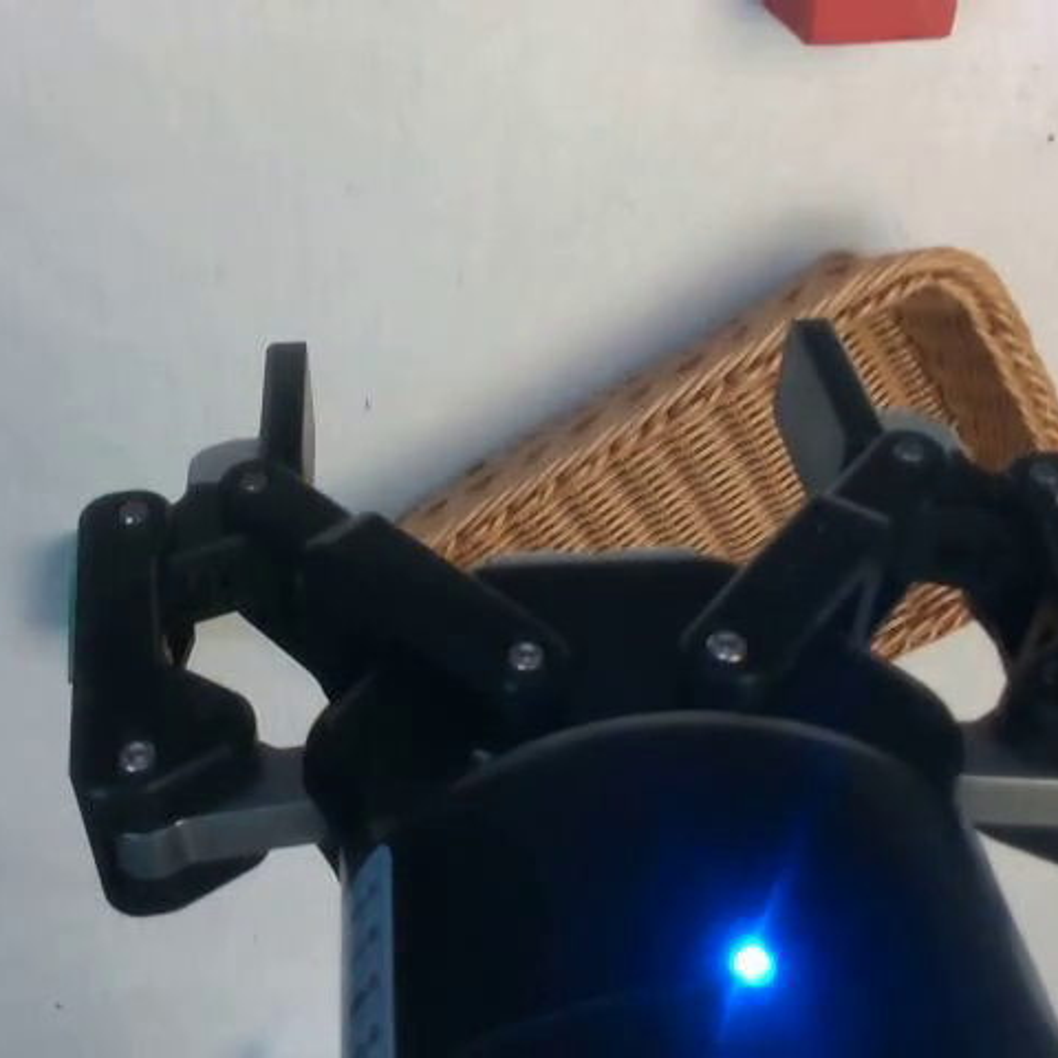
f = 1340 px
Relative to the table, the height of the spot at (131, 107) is zero centimetres.
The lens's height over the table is forty-nine centimetres.
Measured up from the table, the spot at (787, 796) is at forty-two centimetres.
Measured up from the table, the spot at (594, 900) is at forty-three centimetres.
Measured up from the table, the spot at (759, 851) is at forty-two centimetres.
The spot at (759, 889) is forty-three centimetres above the table.
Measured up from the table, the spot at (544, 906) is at forty-two centimetres.
